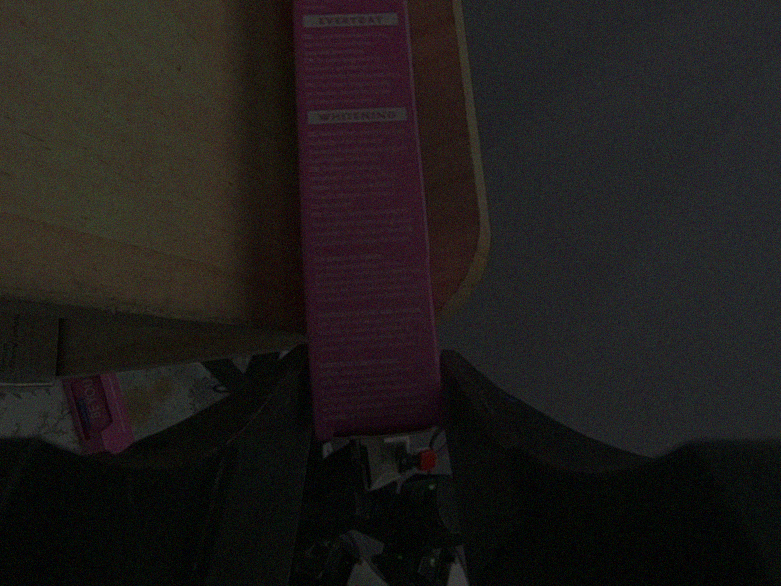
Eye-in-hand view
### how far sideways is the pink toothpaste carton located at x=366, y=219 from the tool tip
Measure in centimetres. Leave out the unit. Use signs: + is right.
-0.2

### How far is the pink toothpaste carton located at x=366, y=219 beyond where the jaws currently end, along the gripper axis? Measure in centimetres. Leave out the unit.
1.1

